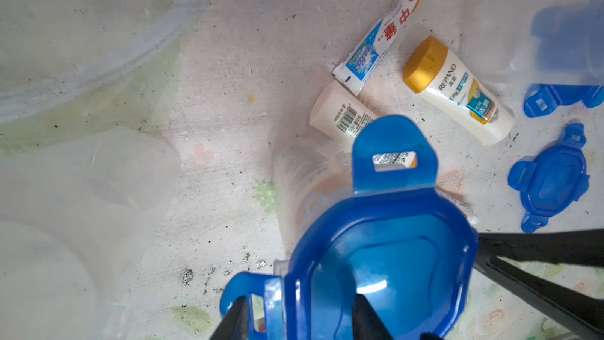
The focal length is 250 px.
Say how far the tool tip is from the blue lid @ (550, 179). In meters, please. Something like 0.355m.
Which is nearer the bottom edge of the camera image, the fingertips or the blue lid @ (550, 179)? The fingertips are nearer the bottom of the camera image than the blue lid @ (550, 179).
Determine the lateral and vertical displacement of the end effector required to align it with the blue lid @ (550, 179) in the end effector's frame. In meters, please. Move 0.290m right and 0.057m down.
